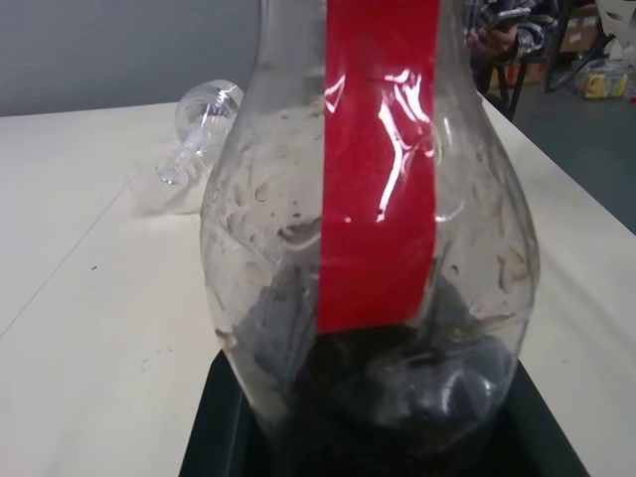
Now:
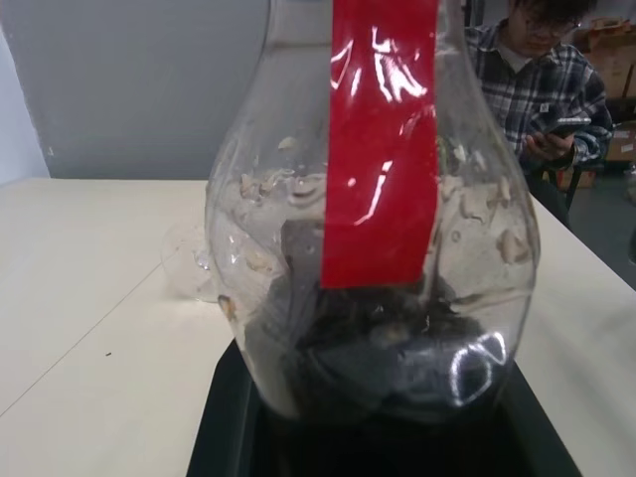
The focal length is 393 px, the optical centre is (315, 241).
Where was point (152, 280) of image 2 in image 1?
[120, 201]
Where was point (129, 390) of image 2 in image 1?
[122, 294]
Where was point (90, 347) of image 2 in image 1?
[75, 265]
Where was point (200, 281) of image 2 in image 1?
[168, 196]
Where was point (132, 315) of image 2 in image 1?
[108, 234]
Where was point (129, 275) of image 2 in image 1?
[96, 200]
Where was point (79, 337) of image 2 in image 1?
[62, 258]
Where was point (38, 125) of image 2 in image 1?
out of view
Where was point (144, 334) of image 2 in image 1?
[124, 248]
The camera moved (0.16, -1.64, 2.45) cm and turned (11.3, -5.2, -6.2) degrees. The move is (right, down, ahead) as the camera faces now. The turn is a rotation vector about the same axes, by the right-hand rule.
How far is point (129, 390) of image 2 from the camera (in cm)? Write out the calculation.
Same point in image 1: (122, 294)
Lens distortion: small
Without the rotation = (122, 294) rotated by (-11.3, 5.2, 6.2) degrees = (149, 352)
Parallax in y = 352 - 390 = -38 px
Pixels from centre = 352 - 241 = 111 px
Depth = (focal length * move down - pixels from centre * move ahead) / parallax = (393 * (-1.64) - 111 * 2.45) / (-38) = (-644.52 - 271.95) / (-38) = -916.47 / (-38) = 24.1 cm
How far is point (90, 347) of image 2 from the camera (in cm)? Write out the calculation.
Same point in image 1: (75, 265)
Lens distortion: small
Without the rotation = (75, 265) rotated by (-11.3, 5.2, 6.2) degrees = (111, 317)
Parallax in y = 317 - 347 = -30 px
Pixels from centre = 317 - 241 = 76 px
Depth = (focal length * move down - pixels from centre * move ahead) / parallax = (393 * (-1.64) - 76 * 2.45) / (-30) = (-644.52 - 186.2) / (-30) = -830.72 / (-30) = 27.7 cm
